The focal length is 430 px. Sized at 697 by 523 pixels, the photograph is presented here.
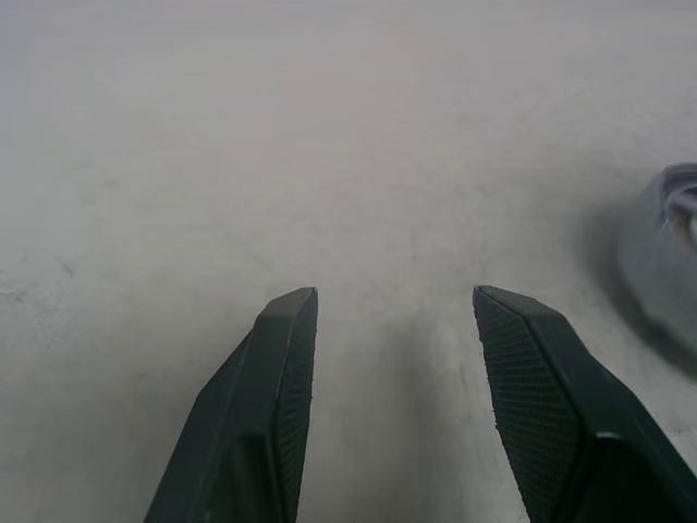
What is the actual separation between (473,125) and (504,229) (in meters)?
0.07

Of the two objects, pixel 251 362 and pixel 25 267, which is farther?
pixel 25 267

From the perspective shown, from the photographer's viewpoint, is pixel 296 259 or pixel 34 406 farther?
pixel 296 259

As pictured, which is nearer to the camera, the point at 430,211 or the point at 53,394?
the point at 53,394

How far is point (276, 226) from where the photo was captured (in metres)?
0.16

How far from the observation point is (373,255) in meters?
0.15

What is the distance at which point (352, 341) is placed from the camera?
0.13 meters

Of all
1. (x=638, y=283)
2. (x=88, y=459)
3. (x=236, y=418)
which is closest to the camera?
(x=236, y=418)

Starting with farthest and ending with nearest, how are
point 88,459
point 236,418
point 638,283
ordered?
point 638,283 > point 88,459 > point 236,418

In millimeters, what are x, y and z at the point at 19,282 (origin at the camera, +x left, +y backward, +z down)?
(102, -132, 6)

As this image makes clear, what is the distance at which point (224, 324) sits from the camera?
129mm

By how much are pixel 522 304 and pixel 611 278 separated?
90 mm

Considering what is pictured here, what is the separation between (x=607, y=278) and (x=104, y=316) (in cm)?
16.6

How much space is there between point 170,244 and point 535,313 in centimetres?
11.8

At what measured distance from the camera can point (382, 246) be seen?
155mm

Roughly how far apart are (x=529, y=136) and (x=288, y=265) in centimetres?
13.1

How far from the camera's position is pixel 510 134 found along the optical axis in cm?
19.9

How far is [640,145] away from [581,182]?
0.05m

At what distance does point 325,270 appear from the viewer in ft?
0.48

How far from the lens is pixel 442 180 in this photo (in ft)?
0.58

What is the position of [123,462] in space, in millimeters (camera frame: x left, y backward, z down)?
(53, -101, 47)

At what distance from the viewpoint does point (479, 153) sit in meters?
0.19

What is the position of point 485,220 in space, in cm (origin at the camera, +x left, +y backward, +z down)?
(-5.2, -16.6, -1.6)
